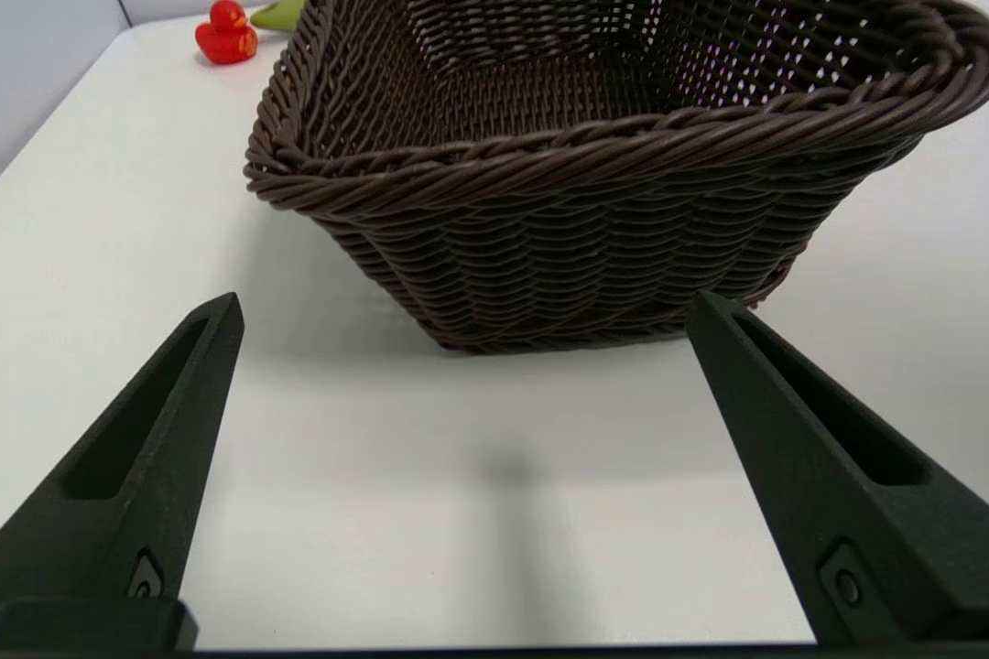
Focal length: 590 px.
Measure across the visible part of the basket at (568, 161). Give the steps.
True span ≈ 16.2 cm
Edge pixels: (247, 176), (865, 176)
Span in the image = 865 - 247 = 618 px
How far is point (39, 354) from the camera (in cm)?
27.3
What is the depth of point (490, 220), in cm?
16.4
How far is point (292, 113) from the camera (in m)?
0.182
